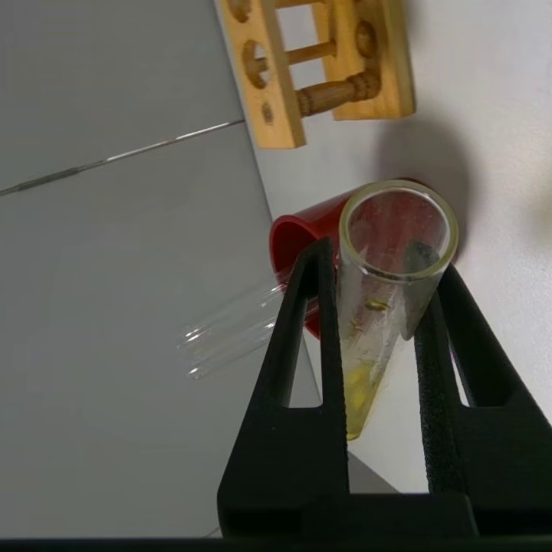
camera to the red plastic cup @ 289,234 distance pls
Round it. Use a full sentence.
The red plastic cup @ 289,234 appears at a camera distance of 30 centimeters.
